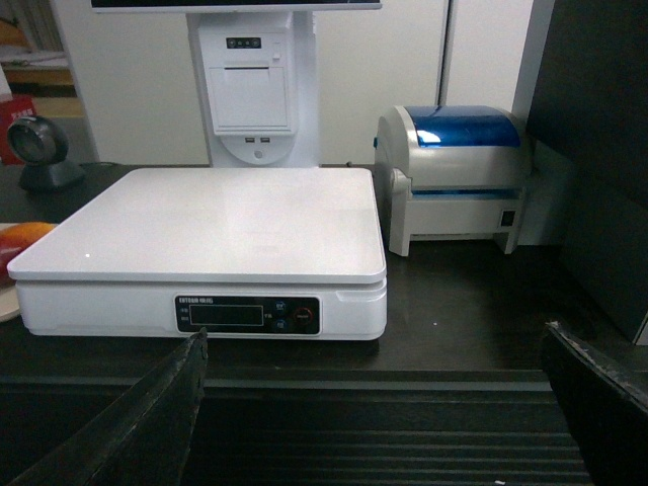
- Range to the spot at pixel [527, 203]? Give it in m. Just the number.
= 0.524
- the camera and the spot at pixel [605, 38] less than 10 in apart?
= No.
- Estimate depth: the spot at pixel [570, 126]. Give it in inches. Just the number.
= 16.1
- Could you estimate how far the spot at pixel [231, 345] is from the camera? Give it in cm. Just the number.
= 40.2
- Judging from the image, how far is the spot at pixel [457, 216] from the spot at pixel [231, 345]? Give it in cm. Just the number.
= 31.8
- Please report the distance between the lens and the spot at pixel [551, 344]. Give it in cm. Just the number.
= 9.5
